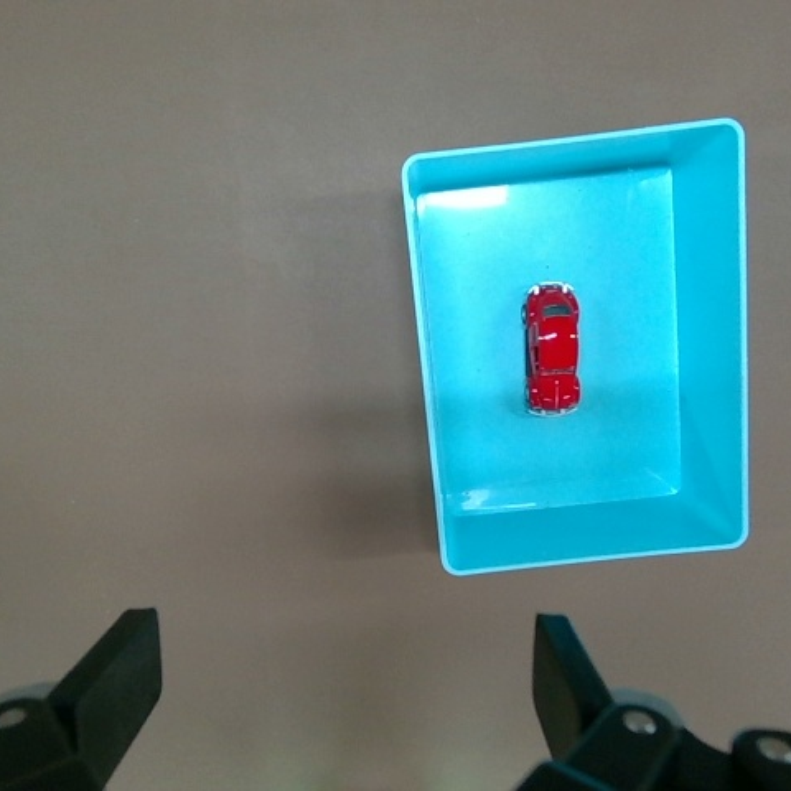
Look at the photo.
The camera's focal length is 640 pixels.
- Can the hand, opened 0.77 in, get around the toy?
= no
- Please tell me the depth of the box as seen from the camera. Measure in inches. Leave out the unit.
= 20
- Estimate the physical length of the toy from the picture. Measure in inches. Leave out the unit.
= 4
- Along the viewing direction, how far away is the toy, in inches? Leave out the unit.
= 21
